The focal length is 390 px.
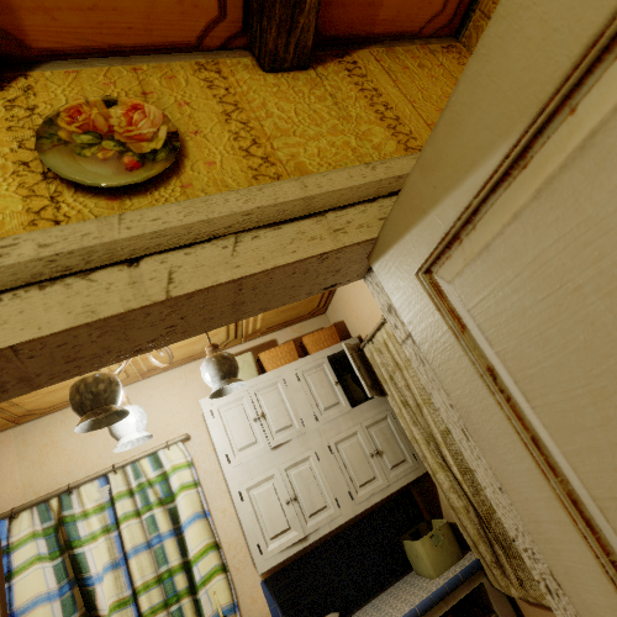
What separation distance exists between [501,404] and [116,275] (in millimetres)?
778

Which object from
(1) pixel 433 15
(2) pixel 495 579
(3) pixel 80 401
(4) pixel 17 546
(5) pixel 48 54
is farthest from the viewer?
(4) pixel 17 546

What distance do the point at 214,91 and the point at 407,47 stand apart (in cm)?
80

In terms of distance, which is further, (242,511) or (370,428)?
(370,428)

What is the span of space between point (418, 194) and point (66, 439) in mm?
3230

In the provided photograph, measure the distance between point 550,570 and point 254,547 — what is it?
6.87 ft

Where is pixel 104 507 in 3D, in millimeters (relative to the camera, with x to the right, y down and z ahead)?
(-1374, 1342, 2881)

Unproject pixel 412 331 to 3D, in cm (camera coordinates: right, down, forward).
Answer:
(25, 5, 93)

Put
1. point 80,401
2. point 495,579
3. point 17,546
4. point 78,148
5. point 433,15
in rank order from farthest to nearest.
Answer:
point 17,546
point 495,579
point 80,401
point 433,15
point 78,148

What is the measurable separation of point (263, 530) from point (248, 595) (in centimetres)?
61

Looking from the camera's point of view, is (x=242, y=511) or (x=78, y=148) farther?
(x=242, y=511)

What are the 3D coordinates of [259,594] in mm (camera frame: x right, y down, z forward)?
(-314, 1916, 2822)

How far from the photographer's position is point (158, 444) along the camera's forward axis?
312cm

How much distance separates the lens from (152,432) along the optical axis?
10.3 ft

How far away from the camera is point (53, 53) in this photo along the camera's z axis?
105cm

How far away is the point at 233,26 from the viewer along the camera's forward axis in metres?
1.15

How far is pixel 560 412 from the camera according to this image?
0.62 m

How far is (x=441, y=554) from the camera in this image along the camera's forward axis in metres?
2.63

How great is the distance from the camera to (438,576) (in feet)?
8.46

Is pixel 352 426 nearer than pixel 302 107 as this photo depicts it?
No

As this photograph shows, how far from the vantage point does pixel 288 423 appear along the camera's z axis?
284 cm

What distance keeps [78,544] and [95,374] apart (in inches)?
65.0

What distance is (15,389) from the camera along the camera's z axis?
841 millimetres
